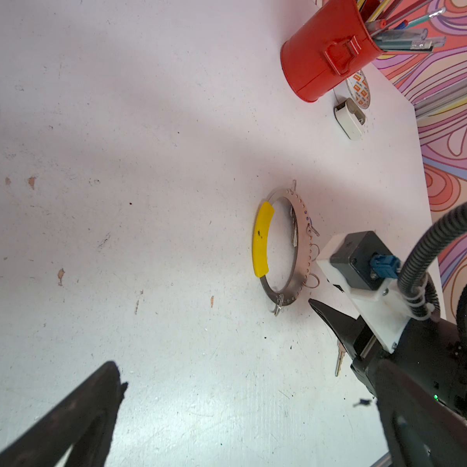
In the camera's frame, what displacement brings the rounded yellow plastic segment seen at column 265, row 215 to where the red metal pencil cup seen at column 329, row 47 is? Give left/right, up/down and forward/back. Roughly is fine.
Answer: 8 centimeters to the right, 20 centimeters up, 2 centimeters forward.
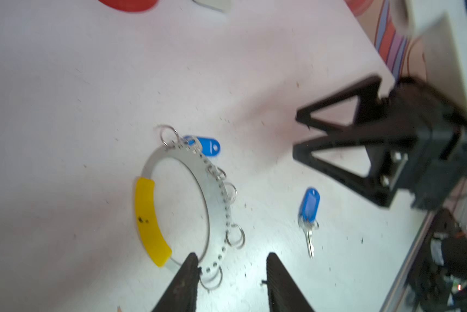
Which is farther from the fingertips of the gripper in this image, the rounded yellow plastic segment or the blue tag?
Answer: The blue tag.
